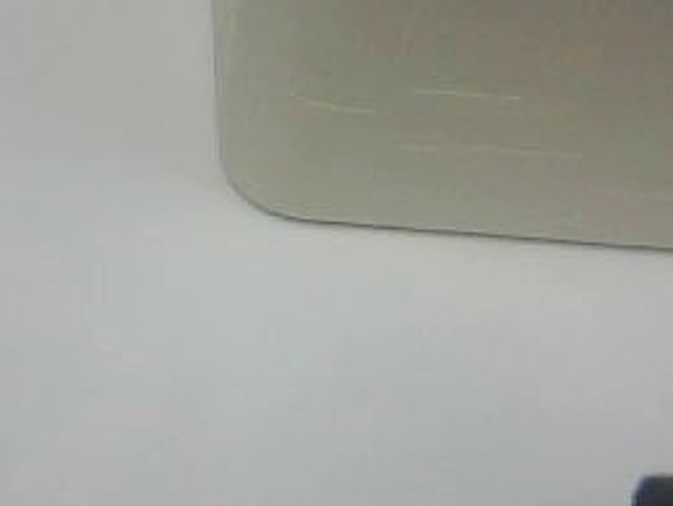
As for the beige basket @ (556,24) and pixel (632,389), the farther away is pixel (632,389).
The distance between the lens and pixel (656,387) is 461 millimeters.
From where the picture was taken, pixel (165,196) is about 467 millimeters away.
